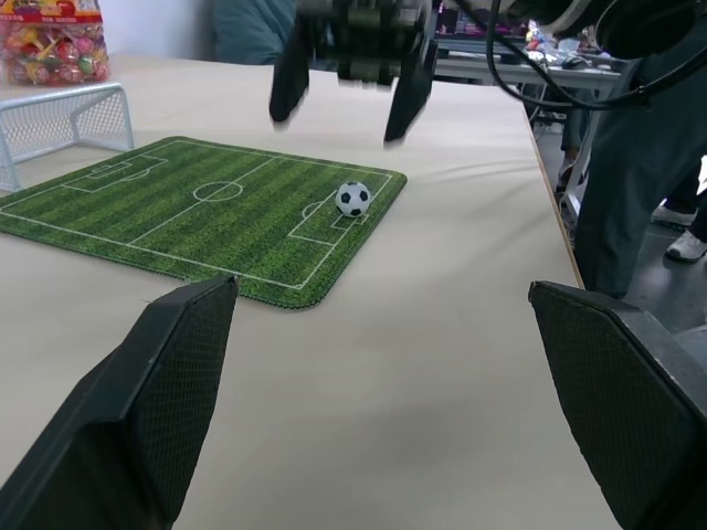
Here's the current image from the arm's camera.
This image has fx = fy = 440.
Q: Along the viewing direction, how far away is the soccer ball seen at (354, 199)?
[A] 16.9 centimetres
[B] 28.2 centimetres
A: [B]
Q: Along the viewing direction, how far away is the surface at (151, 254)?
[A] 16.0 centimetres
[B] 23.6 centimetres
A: [B]
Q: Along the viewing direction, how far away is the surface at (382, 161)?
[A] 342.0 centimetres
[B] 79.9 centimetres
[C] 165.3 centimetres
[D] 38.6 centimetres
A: [D]
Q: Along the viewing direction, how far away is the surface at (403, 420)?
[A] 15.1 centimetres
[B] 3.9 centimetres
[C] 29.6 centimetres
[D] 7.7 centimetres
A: [A]
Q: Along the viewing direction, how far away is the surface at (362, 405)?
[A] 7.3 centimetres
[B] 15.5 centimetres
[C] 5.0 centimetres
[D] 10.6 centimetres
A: [B]
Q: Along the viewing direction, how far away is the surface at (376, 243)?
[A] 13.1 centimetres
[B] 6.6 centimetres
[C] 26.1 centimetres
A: [C]
